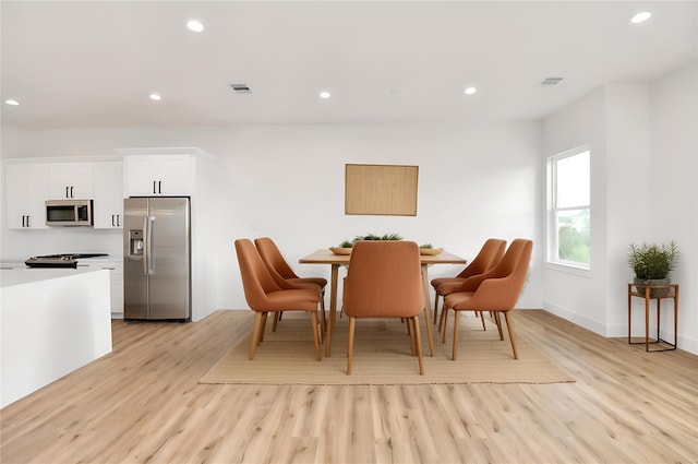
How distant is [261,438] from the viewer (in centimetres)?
184

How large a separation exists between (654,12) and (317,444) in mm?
3388

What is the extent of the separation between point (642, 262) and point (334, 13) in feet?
11.0

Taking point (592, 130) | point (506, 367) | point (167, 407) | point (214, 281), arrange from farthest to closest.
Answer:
point (214, 281)
point (592, 130)
point (506, 367)
point (167, 407)

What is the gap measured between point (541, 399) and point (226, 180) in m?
4.34

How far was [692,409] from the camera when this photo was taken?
2098mm

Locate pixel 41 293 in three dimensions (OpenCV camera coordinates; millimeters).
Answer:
(-1891, 376, 2213)

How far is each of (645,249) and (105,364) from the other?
4939 millimetres

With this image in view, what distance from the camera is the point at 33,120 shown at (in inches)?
183

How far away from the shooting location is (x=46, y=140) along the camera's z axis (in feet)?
16.7

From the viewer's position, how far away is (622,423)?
197cm

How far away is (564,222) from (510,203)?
68 centimetres

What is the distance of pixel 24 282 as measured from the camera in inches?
84.0

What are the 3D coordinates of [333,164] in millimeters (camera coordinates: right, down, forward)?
(-217, -929, 4938)

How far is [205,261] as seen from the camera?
4.55 metres

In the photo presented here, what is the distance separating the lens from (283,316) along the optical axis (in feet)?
14.7

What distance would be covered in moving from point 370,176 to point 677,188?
10.5 ft

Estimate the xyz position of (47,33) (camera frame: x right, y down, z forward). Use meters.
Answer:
(-2.18, -1.44, 2.60)

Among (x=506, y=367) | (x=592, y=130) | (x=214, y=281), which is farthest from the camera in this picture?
(x=214, y=281)

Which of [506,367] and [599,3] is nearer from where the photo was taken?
[599,3]

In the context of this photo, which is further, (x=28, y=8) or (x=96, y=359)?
(x=96, y=359)

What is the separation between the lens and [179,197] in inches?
167

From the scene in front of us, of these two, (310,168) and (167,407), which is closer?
(167,407)
